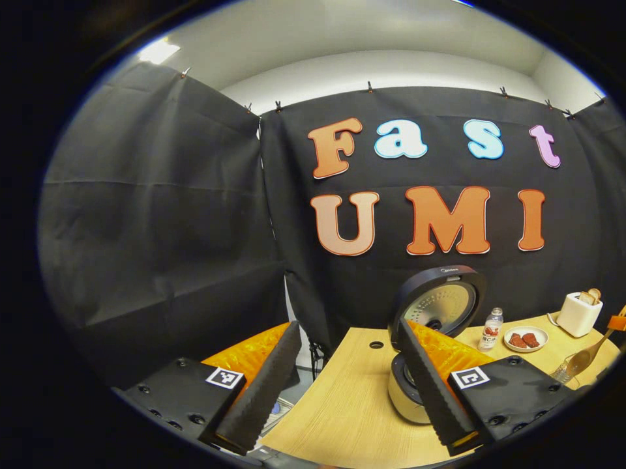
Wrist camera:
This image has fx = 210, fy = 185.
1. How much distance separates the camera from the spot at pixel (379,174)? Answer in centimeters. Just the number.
83.3
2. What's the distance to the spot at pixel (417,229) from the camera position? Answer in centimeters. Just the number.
77.3
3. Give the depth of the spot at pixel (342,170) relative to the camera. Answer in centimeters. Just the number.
91.0
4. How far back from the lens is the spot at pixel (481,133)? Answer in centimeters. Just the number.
59.4
